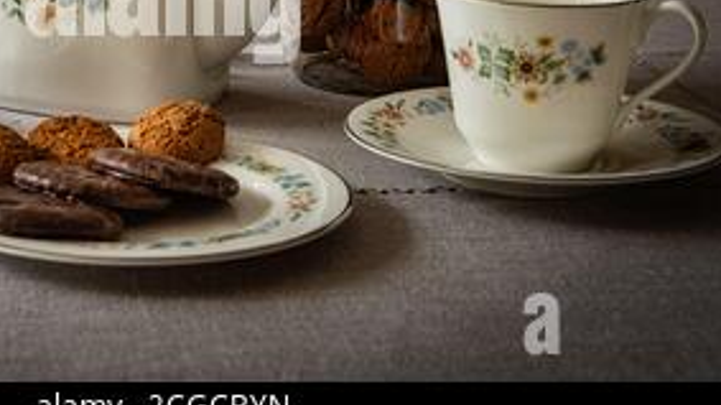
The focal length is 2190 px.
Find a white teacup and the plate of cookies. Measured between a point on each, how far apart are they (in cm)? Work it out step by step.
White teacup: pixel (546, 62), depth ≈ 83.8 cm
Plate of cookies: pixel (126, 189), depth ≈ 77.8 cm
Offset in the image plane ≈ 16.6 cm
Depth offset = 83.8 − 77.8 = 6.0 cm
Total distance = √(offset in the image plane² + depth offset²) = √(16.6² + 6.0²) = 17.7 cm
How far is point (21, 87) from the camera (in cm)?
97.6
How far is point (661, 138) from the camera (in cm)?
88.4
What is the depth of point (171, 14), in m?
0.963
